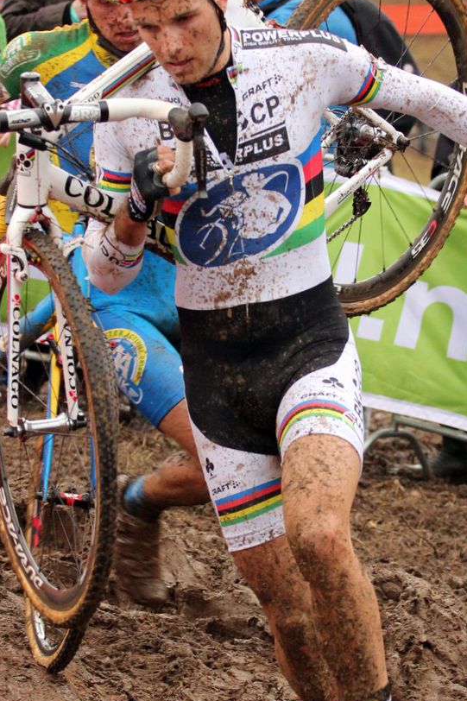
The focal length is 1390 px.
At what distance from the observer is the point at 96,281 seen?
4.26 metres

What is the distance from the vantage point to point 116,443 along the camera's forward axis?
12.5ft

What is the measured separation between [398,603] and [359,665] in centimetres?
206

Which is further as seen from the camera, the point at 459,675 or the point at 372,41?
the point at 372,41

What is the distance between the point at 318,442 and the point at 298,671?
78 cm

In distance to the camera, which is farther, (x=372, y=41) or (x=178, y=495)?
(x=372, y=41)

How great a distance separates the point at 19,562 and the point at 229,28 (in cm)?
189

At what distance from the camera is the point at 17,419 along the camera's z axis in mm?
4450

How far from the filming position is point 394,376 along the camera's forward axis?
25.2ft

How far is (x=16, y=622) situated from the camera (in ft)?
16.7

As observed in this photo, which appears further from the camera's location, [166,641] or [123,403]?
[123,403]

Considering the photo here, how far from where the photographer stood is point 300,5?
17.5ft

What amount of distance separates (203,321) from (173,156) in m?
0.56

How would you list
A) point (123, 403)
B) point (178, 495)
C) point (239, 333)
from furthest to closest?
point (123, 403) > point (178, 495) > point (239, 333)

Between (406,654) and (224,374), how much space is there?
181cm

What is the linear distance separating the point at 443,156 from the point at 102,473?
4192mm

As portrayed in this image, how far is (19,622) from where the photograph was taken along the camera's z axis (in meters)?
5.10

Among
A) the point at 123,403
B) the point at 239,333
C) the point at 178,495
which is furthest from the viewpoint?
the point at 123,403

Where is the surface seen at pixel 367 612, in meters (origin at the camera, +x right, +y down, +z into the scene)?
(0.36, 0.70, 3.71)

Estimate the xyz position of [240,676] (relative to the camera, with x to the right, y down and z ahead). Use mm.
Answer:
(25, 1181, 5042)

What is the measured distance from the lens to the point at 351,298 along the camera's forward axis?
5.69 metres

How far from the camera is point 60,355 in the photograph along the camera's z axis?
168 inches

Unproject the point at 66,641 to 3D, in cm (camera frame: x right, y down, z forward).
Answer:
(-52, 90, 433)
